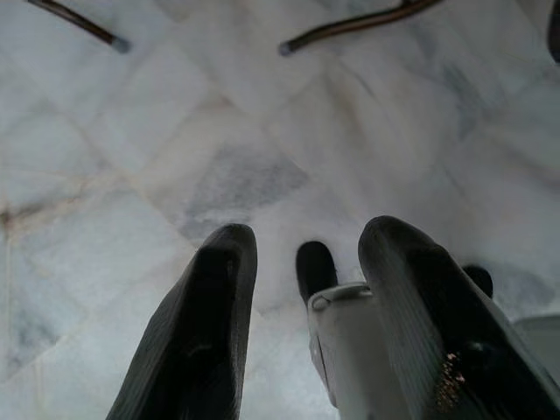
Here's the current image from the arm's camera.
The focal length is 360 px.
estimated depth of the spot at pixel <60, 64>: 31 in
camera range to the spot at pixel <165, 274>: 26 in
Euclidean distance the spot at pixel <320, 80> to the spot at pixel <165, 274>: 19 in
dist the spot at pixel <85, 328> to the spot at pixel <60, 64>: 23 in
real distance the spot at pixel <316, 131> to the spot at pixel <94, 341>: 23 in
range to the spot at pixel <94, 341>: 26 in
